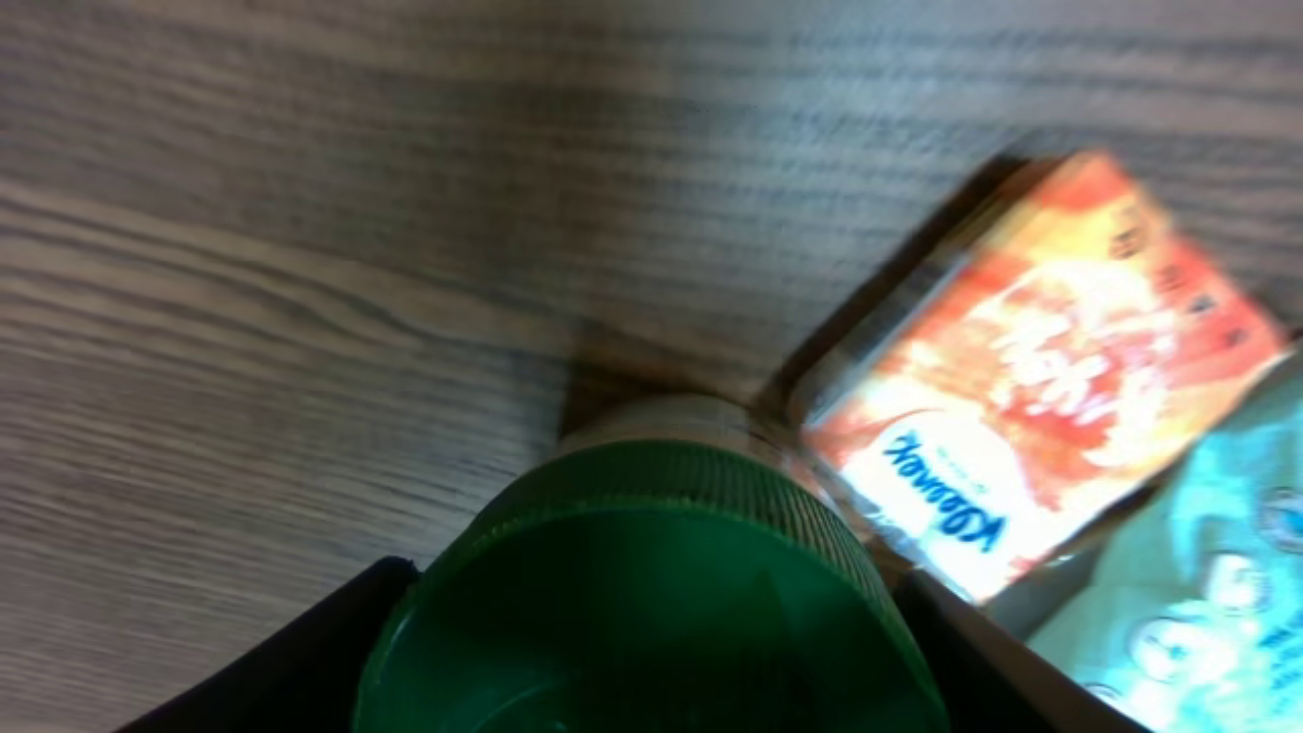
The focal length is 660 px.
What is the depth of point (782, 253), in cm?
14.3
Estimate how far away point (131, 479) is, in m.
0.166
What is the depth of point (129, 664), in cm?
18.7
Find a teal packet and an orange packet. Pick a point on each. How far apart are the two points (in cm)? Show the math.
Teal packet: pixel (1173, 638), depth ≈ 13.1 cm
Orange packet: pixel (1002, 410), depth ≈ 12.4 cm
Offset across the image ≈ 6.1 cm
Depth offset = 13.1 - 12.4 = 0.7 cm
Total distance = √(offset across the image² + depth offset²) = √(6.1² + 0.7²) = 6.1 cm
